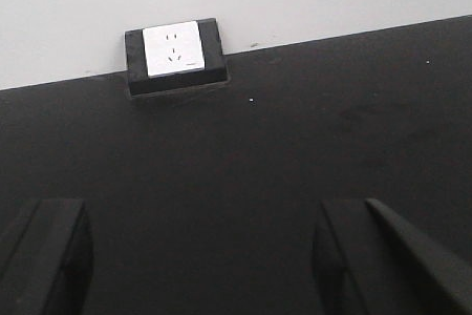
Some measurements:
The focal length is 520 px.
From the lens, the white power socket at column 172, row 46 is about 0.775 metres away.
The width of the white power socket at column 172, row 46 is 0.083 metres.
